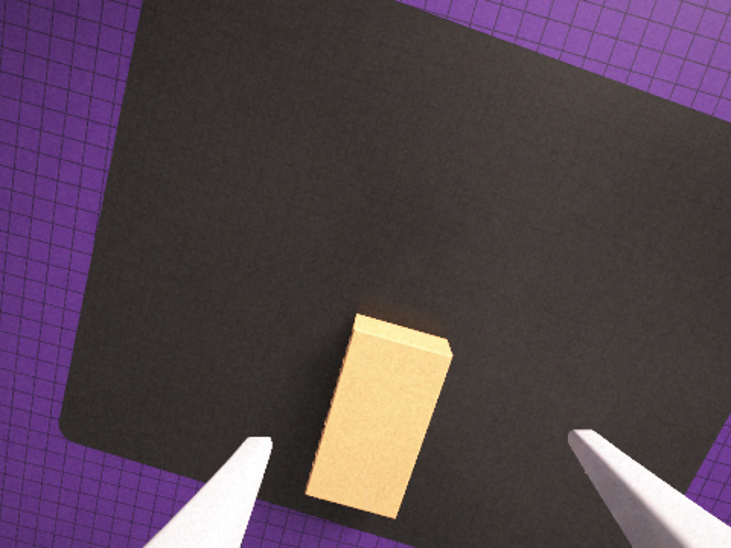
depth reading for the spot at pixel x=719, y=227 = 20.8cm
the box seen at x=378, y=416 camera distance = 21.3cm
the spot at pixel x=102, y=305 depth from viewpoint = 23.2cm
